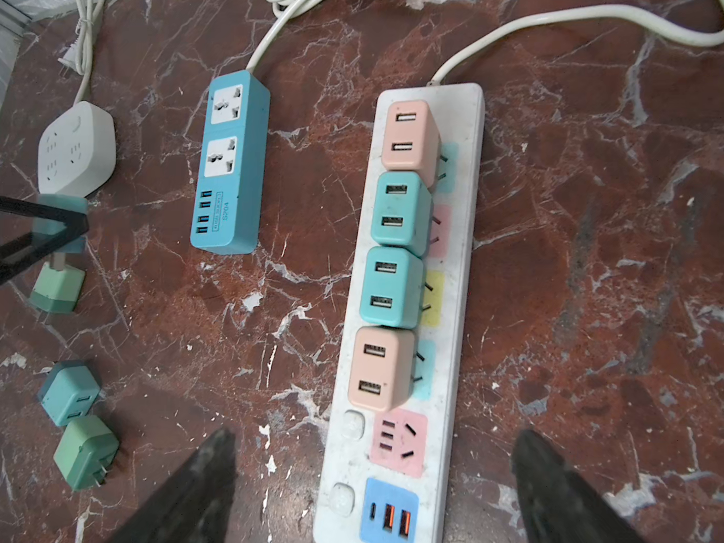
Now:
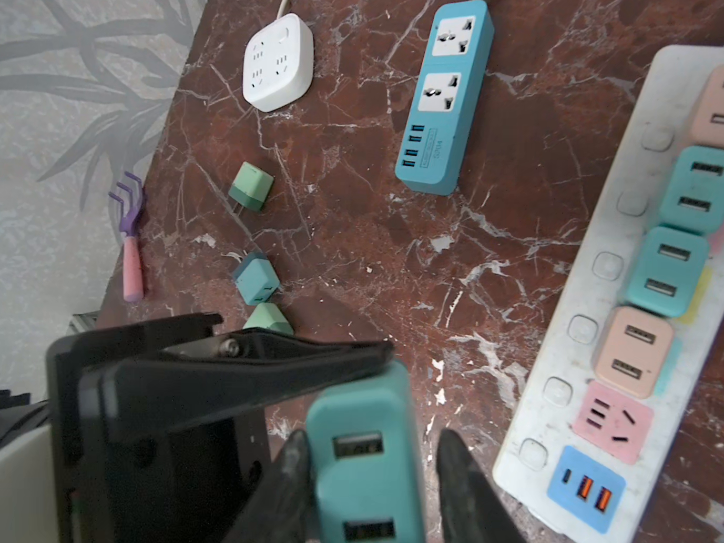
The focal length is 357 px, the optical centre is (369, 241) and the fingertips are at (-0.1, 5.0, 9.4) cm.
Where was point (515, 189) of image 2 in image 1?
[306, 234]
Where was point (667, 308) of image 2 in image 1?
[389, 319]
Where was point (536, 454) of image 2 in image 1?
[344, 498]
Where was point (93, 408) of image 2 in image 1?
out of view
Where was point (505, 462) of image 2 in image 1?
[320, 517]
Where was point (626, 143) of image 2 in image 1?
[369, 176]
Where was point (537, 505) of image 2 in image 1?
out of view
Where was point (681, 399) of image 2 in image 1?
[444, 398]
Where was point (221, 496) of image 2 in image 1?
out of view
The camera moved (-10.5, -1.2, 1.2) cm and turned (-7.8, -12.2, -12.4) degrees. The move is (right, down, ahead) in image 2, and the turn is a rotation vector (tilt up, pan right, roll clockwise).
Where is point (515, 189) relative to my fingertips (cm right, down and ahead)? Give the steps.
In image 1: (306, 234)
Lens distortion: small
Corrected for the turn = (306, 234) rotated by (7.8, 12.2, 12.4) degrees = (390, 180)
Shift in x = 390 - 515 = -125 px
Pixels from centre = 390 - 369 = 21 px
Depth = (focal length * move right - pixels from centre * move ahead) / shift = (357 * (-10.5) - 21 * 1.2) / (-125) = (-3748.5 - 25.2) / (-125) = -3773.7 / (-125) = 30.2 cm
Right of the camera ~ 12.4 cm
Down from the camera ~ -4.1 cm
From the fingertips = (right, down, depth) - fingertips = (12.4, -4.1, 30.2) - (-0.1, 5.0, 9.4) = (12.5, -9.1, 20.8) cm
Between the fingers? no
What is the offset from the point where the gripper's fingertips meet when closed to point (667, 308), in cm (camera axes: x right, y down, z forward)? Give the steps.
In image 1: (389, 319)
Lens distortion: small
Corrected for the turn = (389, 319) rotated by (7.8, 12.2, 12.4) degrees = (453, 282)
Shift in x = 453 - 667 = -214 px
Pixels from centre = 453 - 369 = 84 px
Depth = (focal length * move right - pixels from centre * move ahead) / shift = (357 * (-10.5) - 84 * 1.2) / (-214) = (-3748.5 - 100.8) / (-214) = -3849.3 / (-214) = 18.0 cm
Right of the camera ~ 15.1 cm
Down from the camera ~ 3.1 cm
From the fingertips = (right, down, depth) - fingertips = (15.1, 3.1, 18.0) - (-0.1, 5.0, 9.4) = (15.2, -1.9, 8.6) cm
Between the fingers? no
